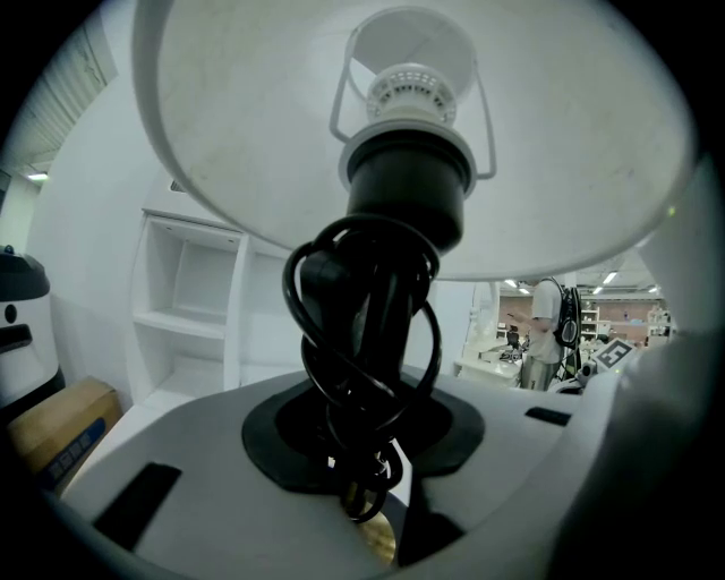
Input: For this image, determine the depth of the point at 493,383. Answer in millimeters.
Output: 897mm
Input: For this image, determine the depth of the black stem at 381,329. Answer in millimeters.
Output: 76mm
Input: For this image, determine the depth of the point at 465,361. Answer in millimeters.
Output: 1133mm
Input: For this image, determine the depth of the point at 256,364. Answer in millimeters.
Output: 555mm
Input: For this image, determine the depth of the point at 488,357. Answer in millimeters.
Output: 1121mm
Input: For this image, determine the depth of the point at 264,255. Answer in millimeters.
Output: 577mm
